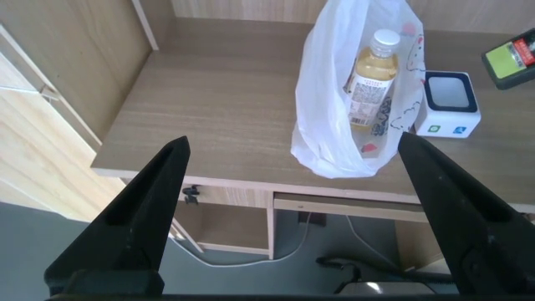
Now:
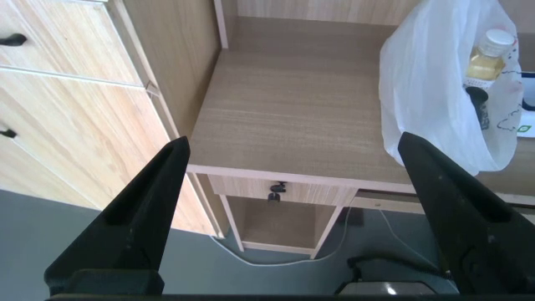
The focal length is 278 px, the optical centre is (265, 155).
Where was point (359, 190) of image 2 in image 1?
[274, 192]
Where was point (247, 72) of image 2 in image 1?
[172, 74]
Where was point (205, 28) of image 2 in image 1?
[126, 31]
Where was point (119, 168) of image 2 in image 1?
[52, 171]
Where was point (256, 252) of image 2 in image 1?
[216, 253]
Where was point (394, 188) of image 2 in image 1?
[298, 190]
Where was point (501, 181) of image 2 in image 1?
[408, 181]
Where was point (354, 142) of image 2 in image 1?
[264, 143]
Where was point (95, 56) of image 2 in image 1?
out of view
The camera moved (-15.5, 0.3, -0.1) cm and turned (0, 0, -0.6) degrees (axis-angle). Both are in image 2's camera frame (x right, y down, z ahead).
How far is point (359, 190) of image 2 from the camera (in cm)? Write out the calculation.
In image 1: (274, 192)
Lens distortion: small
With the camera's turn undone = (274, 192) rotated by (0, 0, 0.6) degrees = (274, 192)
Disparity in x = 274 - 359 = -85 px
Pixels from centre = 274 - 265 = 9 px
Depth = (focal length * move right - pixels from centre * move ahead) / disparity = (278 * (-15.5) - 9 * (-0.1)) / (-85) = (-4309 - (-0.9)) / (-85) = -4308.1 / (-85) = 50.7 cm
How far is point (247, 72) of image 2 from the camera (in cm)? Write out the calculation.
In image 1: (172, 74)
Lens distortion: small
With the camera's turn undone = (172, 74) rotated by (0, 0, 0.6) degrees = (173, 73)
Disparity in x = 173 - 247 = -74 px
Pixels from centre = 173 - 265 = -92 px
Depth = (focal length * move right - pixels from centre * move ahead) / disparity = (278 * (-15.5) - (-92) * (-0.1)) / (-74) = (-4309 - 9.2) / (-74) = -4318.2 / (-74) = 58.4 cm
